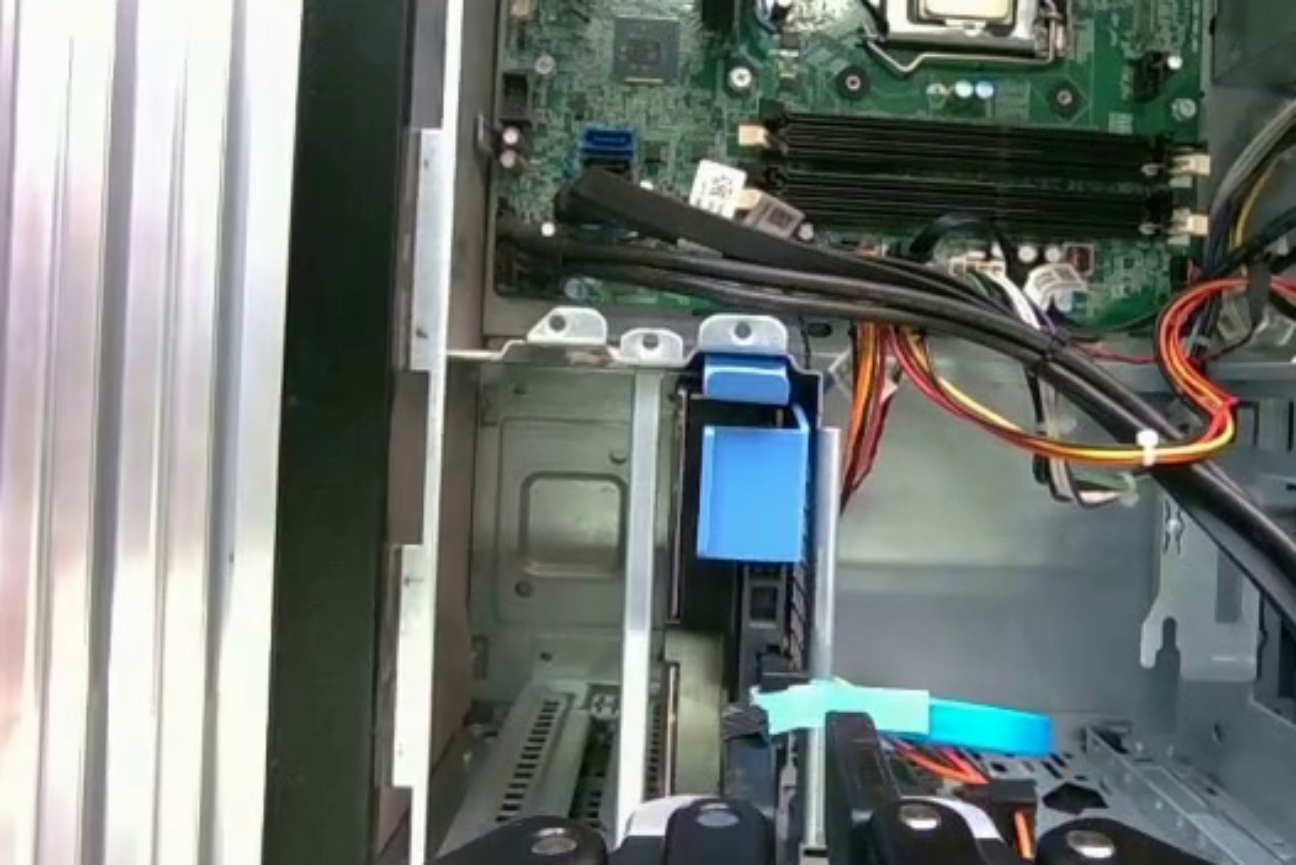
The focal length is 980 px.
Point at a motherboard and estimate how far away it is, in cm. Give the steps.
Position in the image: (841, 3)
Endpoints: (505, 9), (1204, 47)
Span in pixels = √((1204 − 505)² + (47 − 9)²) = 700 px
Actual span ≈ 24.6 cm
Distance from the camera = focal length × actual span ÷ span in pixels = 980 × 24.6 ÷ 700 = 34.4 cm
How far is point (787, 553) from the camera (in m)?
0.191
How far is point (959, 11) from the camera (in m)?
0.334
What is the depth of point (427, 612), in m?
0.179
